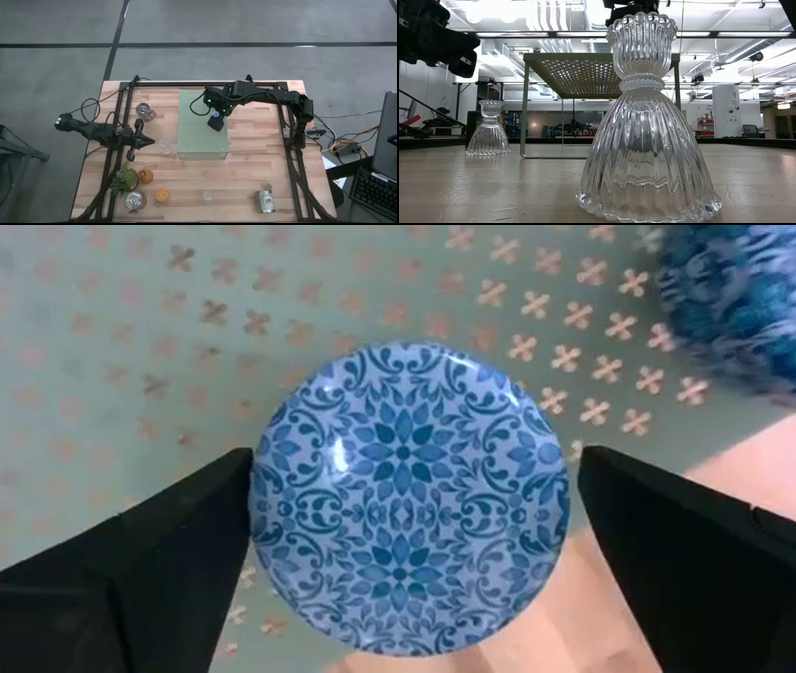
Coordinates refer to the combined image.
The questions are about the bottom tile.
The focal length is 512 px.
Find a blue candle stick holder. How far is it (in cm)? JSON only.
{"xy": [409, 499], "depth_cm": 8.6}
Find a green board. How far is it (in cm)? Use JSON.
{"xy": [73, 282], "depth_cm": 12.7}
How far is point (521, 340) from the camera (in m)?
0.125
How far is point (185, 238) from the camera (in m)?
0.125
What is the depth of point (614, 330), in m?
0.125
